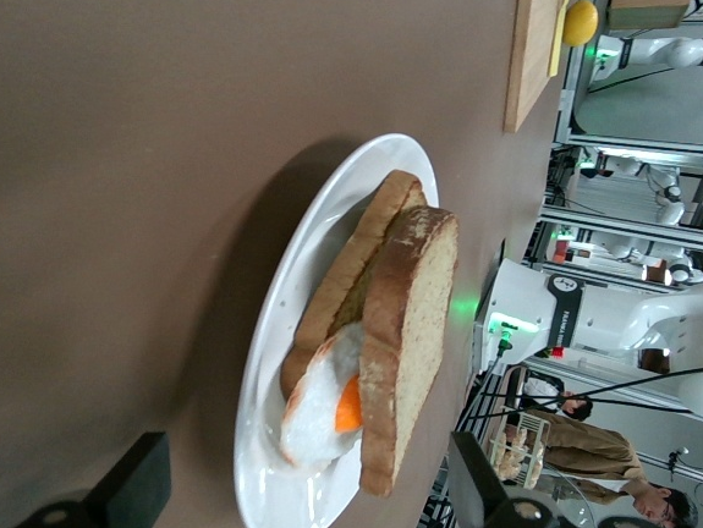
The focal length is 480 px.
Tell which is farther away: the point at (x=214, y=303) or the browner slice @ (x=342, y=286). That's the browner slice @ (x=342, y=286).
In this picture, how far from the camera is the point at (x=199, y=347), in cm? The camera is 18.6 cm from the point at (x=199, y=347).
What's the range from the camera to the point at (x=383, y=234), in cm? Its depth is about 24.3 cm.
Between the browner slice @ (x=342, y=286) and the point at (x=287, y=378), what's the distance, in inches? It comes to 2.1 in.
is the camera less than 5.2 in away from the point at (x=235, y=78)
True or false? false
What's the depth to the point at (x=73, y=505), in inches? Looks like 4.2 in.
